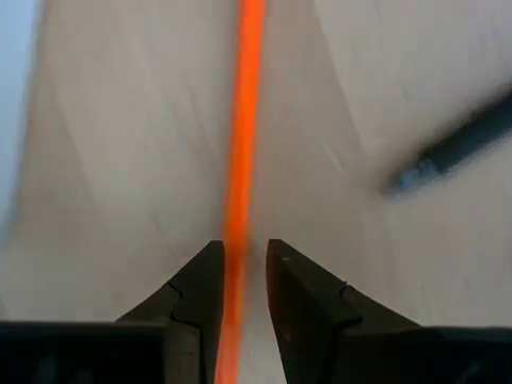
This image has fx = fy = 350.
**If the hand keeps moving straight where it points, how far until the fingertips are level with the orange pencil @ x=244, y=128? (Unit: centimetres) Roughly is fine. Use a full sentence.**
Looking down the gripper's axis, the fingertips are behind the orange pencil @ x=244, y=128 by 2 cm.

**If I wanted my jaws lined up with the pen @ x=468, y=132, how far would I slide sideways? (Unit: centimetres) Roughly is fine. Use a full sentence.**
The lateral offset of the pen @ x=468, y=132 from the gripper fingertips is 6 cm right.

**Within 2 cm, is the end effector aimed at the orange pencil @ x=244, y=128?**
No

